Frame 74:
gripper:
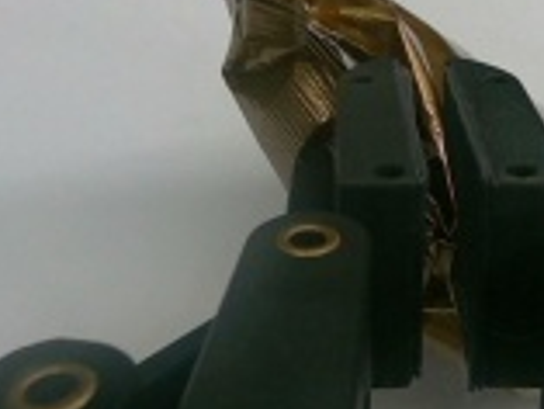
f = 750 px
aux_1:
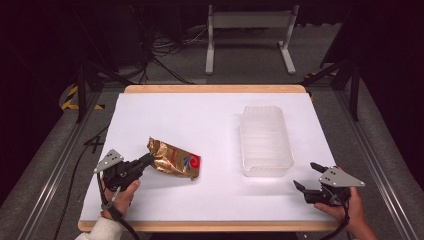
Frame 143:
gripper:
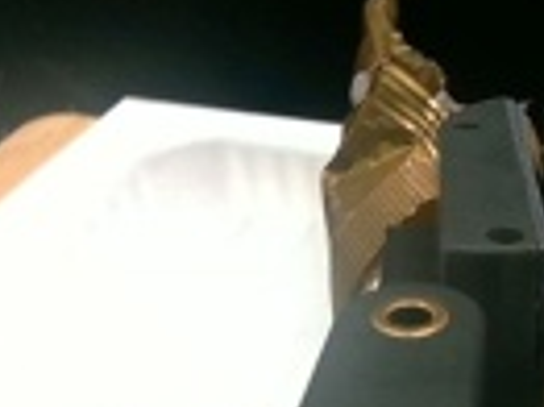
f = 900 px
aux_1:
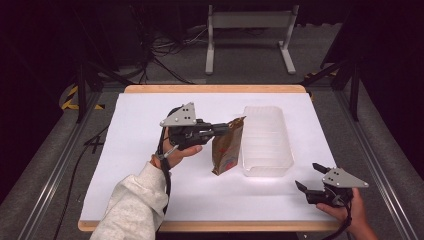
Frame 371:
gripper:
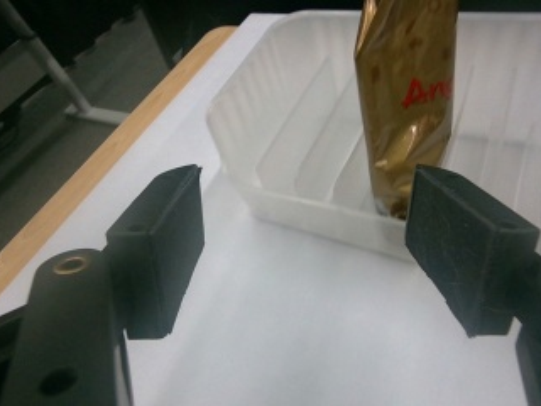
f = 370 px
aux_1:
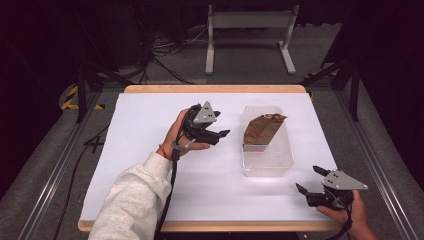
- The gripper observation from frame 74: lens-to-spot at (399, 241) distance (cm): 8.3
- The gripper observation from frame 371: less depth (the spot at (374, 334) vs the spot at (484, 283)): spot at (484, 283)
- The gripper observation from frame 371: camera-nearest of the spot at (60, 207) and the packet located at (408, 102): packet located at (408, 102)
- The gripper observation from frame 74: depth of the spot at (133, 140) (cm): 23.0
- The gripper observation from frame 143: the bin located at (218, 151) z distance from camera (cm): 39.2
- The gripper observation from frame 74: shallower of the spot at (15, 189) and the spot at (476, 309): spot at (476, 309)
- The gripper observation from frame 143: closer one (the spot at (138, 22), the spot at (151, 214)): spot at (151, 214)
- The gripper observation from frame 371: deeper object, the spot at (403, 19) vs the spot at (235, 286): spot at (235, 286)
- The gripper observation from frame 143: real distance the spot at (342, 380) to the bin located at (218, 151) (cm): 32.7
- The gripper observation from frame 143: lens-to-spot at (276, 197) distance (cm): 39.0
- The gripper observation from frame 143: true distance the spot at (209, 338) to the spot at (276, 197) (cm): 6.5
